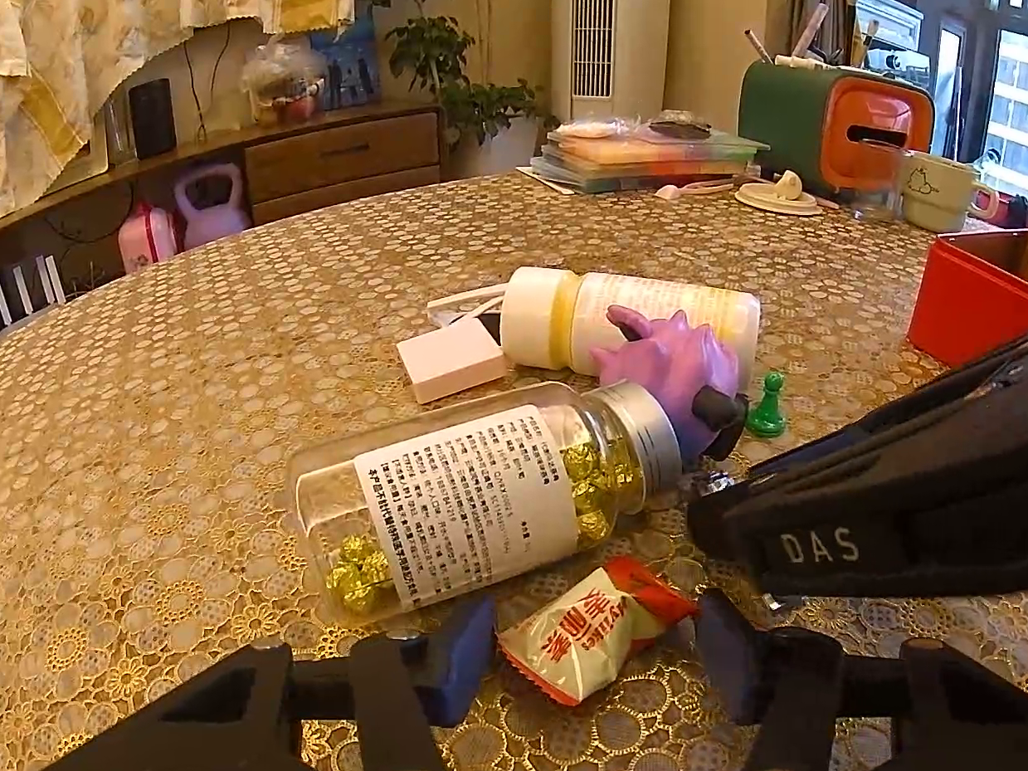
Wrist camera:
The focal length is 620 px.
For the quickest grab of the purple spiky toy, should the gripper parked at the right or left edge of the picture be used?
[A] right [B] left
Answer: A
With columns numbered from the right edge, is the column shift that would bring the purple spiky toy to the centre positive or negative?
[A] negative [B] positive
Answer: B
